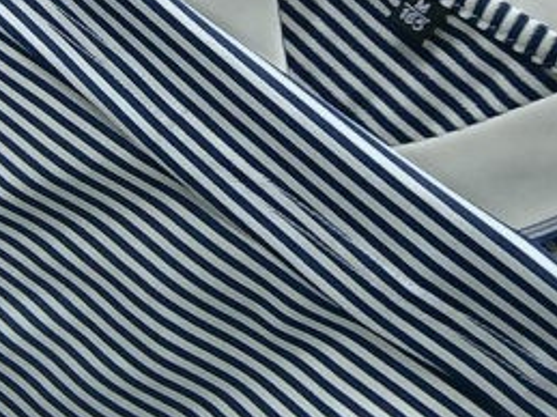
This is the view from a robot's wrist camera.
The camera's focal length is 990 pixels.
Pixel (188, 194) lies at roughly 11.9 in from the camera.
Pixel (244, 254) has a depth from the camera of 11.7 in.
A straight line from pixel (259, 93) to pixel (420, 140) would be 2.0 in long.
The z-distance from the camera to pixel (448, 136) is 11.2 in.
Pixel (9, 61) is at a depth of 12.6 in.
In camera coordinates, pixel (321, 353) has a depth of 11.6 in.
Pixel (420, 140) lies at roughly 11.5 in from the camera.
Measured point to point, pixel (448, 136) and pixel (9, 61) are 5.6 in apart.
